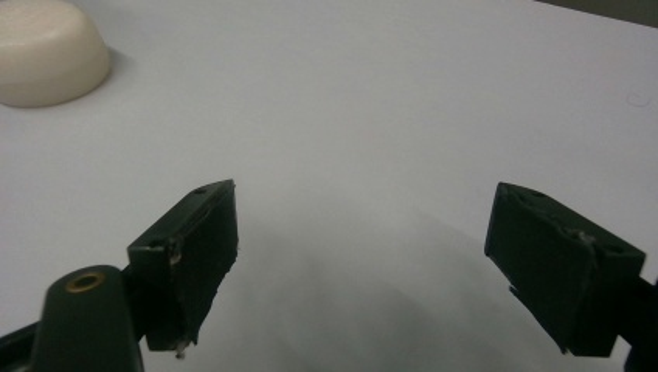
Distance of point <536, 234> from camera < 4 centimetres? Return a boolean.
false
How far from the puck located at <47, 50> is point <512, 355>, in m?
0.248 metres
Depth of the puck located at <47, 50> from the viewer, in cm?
16.9 centimetres
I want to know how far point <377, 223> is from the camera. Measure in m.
0.149 metres
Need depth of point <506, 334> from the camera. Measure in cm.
12.1 centimetres
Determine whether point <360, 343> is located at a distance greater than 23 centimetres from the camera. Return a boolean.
false
